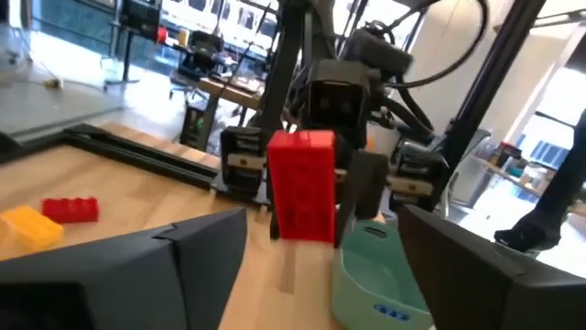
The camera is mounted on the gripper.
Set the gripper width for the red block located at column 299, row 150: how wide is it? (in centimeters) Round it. 3
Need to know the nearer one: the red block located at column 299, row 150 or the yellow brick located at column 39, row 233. red block
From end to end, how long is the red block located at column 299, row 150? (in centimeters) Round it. 6
